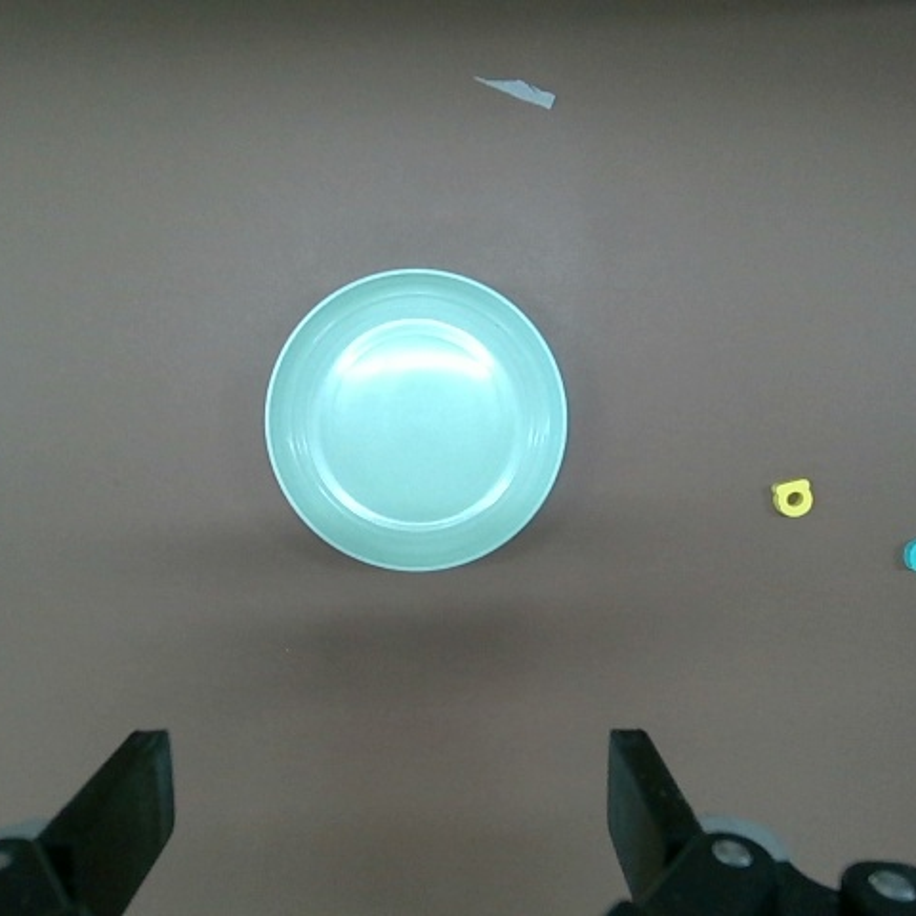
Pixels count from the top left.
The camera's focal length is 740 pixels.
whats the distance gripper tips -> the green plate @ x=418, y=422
Roughly 35.2 centimetres
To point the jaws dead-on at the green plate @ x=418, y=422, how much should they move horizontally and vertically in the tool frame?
0.4 centimetres left, 6.2 centimetres up
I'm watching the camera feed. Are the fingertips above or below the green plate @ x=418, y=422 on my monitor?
Below
